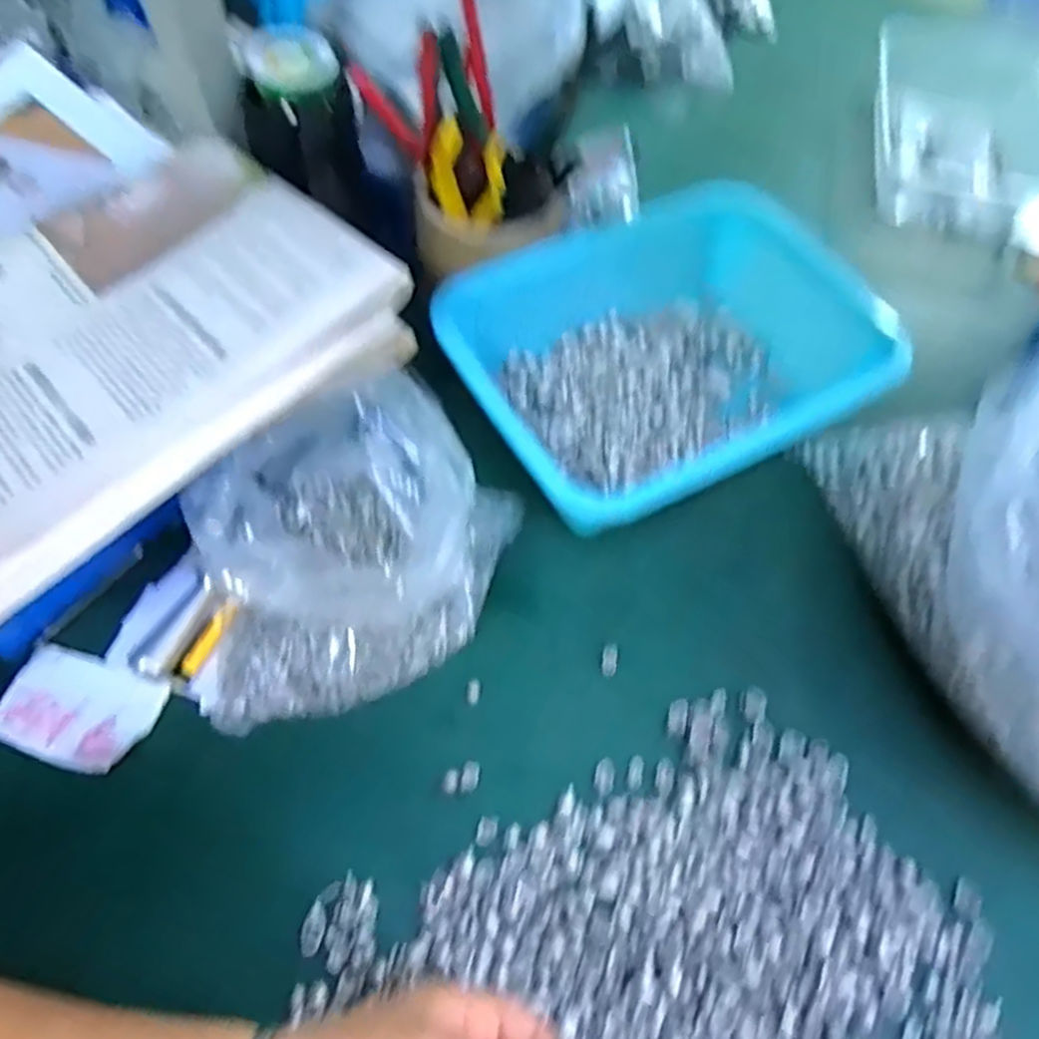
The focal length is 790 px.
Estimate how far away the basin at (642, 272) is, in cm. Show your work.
Opposite edges: (492, 427), (843, 259)
Real size ≈ 26.2 cm
Apparent size = √((843 - 492)² + (427 - 259)²) = 389 px
Distance = focal length × real size / apparent size = 790 × 26.2 / 389 = 53.2 cm
